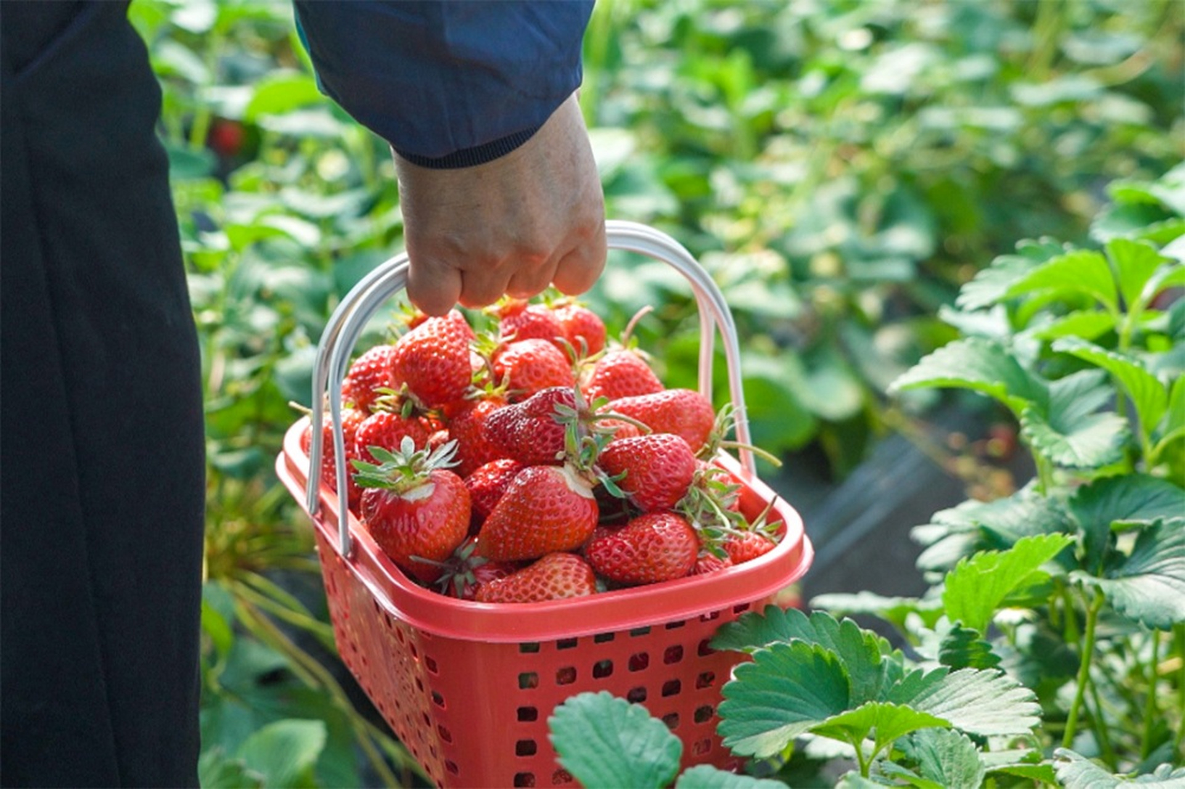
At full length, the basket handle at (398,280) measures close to twenty centimetres.
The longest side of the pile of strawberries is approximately twenty-one centimetres.
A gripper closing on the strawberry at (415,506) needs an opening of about five centimetres.
